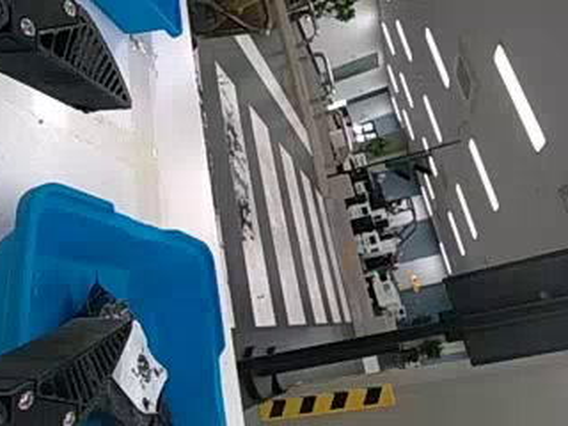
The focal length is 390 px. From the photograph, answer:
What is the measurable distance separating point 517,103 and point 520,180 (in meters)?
1.085

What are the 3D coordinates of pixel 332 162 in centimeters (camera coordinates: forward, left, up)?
(792.0, -98.7, 103.7)

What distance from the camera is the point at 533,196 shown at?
4.707 meters

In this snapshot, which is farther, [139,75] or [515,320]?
[515,320]

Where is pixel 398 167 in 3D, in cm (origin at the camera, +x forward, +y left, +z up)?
(715.0, -209.4, 83.5)

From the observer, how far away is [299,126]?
679.3 cm

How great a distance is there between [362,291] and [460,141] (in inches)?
129.45

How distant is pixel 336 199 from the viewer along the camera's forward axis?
7596 mm

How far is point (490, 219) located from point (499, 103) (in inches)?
96.89

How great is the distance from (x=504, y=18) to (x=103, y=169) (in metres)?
4.953

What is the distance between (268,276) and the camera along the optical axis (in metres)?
3.170

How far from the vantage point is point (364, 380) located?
2439 millimetres

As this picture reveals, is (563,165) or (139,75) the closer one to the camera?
(139,75)

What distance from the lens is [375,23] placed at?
7.689 metres

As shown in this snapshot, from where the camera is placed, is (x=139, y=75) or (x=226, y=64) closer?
(x=139, y=75)

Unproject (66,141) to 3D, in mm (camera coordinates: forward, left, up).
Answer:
(382, 221, 73)

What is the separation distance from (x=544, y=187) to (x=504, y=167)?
107.4cm

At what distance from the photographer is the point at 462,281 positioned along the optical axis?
1577 mm

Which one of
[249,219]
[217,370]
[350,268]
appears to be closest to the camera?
[217,370]

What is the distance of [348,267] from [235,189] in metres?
4.906

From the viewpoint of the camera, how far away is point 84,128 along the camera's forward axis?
1.352 feet

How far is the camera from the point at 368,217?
31.347 feet

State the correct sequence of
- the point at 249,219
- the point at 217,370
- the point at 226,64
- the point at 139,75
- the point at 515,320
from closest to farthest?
the point at 217,370 → the point at 139,75 → the point at 515,320 → the point at 249,219 → the point at 226,64
